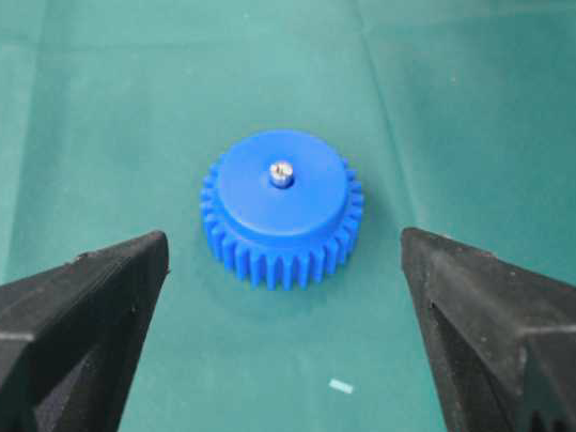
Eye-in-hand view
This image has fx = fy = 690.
How far off is the point at (187, 345) from whoever took this picture?
Answer:
36.9 cm.
From the camera's point of view, is the point at (98, 234) more than 90 cm away?
Answer:
No.
What is the distance between the camera and the point at (533, 99)?
Answer:
47.3 cm.
Say the depth of the point at (457, 138).
Answer:
45.3 cm.
distance camera the point at (353, 387)
Answer:
35.8 cm.
What depth would a depth sensor at the camera report for the point at (359, 289)?
Answer:
39.0 cm.
Is it more than 69 cm from the camera to the point at (88, 102)?
Answer:
No.
